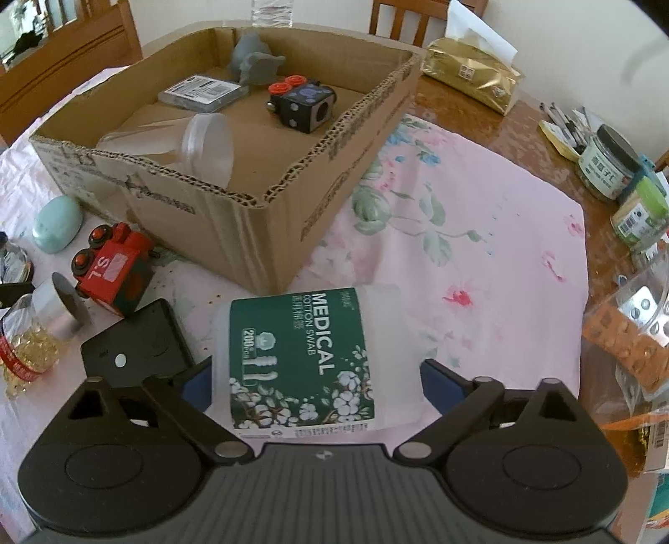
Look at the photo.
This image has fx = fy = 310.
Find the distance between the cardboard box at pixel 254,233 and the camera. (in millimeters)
116 millimeters.
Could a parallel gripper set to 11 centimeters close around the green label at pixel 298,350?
Yep.
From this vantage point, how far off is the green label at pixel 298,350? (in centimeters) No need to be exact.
11 centimeters.
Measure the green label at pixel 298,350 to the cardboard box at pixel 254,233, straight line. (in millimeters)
47 millimeters.
